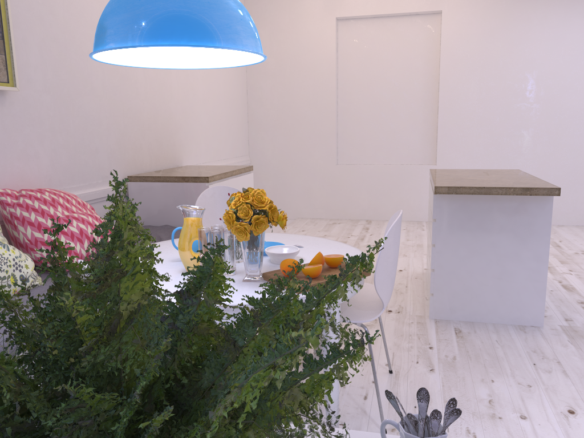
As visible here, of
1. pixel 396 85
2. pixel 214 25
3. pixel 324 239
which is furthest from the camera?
pixel 396 85

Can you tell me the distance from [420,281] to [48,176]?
2.70 meters

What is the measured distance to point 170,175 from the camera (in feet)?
12.4

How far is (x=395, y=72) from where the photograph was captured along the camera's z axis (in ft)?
20.3

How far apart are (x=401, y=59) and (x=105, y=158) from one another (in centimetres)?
398

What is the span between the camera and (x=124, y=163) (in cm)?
383

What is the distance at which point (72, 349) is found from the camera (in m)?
0.40

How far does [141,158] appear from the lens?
4.07 m

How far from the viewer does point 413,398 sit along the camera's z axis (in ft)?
7.32

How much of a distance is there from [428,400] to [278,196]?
601 cm

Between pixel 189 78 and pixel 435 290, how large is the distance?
3.14 meters

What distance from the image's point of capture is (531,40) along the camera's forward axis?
18.6 feet

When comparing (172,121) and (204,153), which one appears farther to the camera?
(204,153)

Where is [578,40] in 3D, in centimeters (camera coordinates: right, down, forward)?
(314, -196, 555)

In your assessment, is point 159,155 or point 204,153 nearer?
point 159,155

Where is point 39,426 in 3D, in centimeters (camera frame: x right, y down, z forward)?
(-20, 17, 40)

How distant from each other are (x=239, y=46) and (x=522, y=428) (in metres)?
1.78

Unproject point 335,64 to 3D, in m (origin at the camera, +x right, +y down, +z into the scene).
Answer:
(0.54, -1.90, 6.21)

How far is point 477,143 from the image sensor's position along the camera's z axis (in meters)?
5.98

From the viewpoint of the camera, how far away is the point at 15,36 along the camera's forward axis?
2.76 meters

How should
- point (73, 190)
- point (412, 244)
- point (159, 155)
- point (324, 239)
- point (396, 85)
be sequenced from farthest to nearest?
point (396, 85), point (412, 244), point (159, 155), point (73, 190), point (324, 239)

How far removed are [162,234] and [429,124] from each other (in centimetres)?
398

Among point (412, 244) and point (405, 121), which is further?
point (405, 121)
